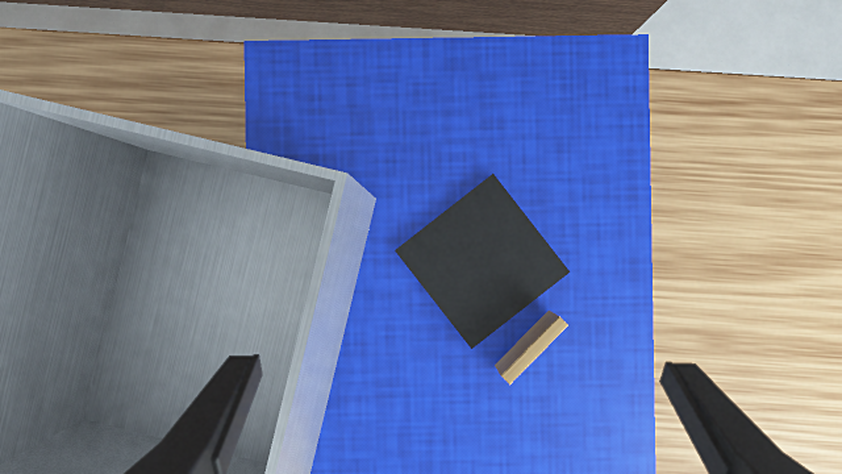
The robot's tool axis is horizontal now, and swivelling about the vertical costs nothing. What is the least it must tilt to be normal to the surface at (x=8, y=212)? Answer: 0 degrees
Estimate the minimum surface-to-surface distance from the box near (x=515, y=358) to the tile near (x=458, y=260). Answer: 1.4cm
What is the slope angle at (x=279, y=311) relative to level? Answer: 0 degrees
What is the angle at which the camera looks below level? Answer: 90 degrees
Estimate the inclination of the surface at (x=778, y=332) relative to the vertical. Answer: 90 degrees
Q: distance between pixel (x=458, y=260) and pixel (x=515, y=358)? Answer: 8.6cm
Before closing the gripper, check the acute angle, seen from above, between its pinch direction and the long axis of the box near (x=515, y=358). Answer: 47 degrees
